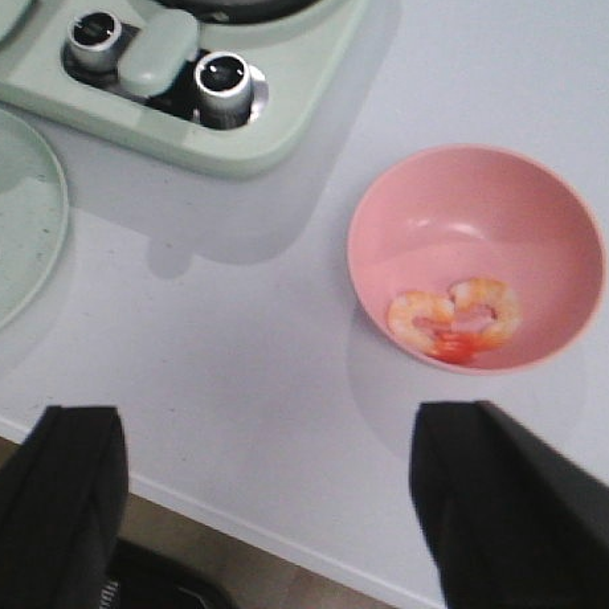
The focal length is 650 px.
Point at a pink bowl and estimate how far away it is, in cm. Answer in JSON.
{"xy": [497, 212], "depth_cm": 39.1}
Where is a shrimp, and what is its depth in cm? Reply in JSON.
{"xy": [456, 321], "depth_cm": 38.1}
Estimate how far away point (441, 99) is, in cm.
45.2
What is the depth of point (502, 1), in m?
0.48
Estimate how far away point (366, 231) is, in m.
0.37
